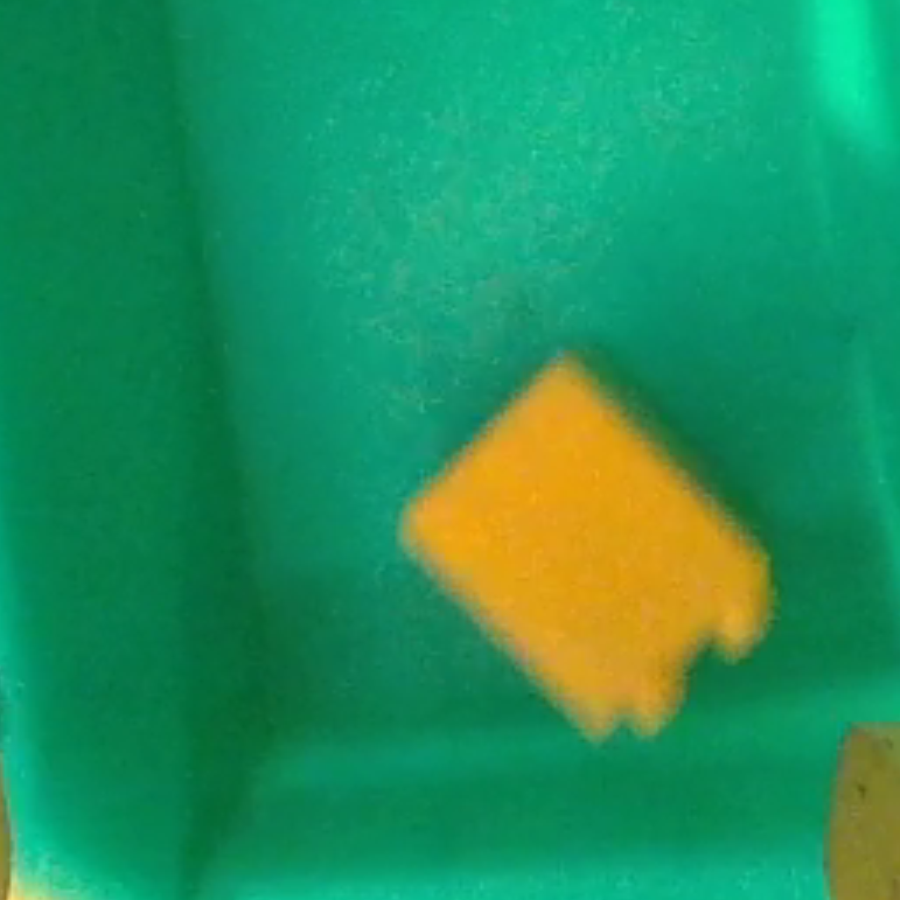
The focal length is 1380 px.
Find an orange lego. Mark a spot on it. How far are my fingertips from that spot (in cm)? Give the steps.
Where the fingertips would meet: pixel (414, 796), depth ≈ 9.3 cm
Orange lego: pixel (565, 527), depth ≈ 18.0 cm
Forward = object depth - fingertip depth = 18.0 - 9.3 = 8.7 cm
Right of the fingertips ≈ 2.1 cm
Down from the fingertips ≈ -0.3 cm
Total distance = sqrt(forward^2 + right^2 + down^2) = sqrt(8.7^2 + 2.1^2 + (-0.3)^2) = 9.0 cm
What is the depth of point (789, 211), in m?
0.202
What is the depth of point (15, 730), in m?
0.149
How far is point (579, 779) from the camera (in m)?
0.194
